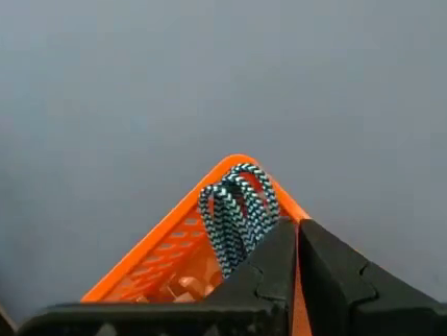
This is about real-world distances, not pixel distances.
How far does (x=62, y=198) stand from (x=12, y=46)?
0.086 m

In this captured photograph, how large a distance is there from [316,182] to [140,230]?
0.321 feet

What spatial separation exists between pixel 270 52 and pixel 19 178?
150 mm

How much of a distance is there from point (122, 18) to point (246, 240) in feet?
0.477

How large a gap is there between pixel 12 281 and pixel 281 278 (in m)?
0.180

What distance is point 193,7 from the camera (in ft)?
0.616

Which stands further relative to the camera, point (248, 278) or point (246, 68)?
point (246, 68)

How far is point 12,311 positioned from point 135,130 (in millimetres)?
115

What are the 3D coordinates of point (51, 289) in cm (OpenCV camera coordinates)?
(-9.0, 6.4, 18.9)

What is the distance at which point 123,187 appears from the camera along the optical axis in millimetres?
188

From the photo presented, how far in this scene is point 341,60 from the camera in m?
0.180

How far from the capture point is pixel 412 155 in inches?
6.87

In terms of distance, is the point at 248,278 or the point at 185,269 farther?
the point at 185,269

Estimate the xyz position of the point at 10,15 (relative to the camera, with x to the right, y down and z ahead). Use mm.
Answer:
(-112, -81, 196)

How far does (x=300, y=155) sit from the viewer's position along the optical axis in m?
0.180

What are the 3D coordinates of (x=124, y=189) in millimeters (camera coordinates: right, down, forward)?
(-52, 11, 188)

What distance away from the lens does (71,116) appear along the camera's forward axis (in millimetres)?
191

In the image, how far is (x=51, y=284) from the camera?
18.9 cm

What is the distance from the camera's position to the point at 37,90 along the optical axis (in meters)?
0.193

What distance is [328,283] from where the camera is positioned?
2.69 inches

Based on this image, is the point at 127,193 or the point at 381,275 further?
the point at 127,193
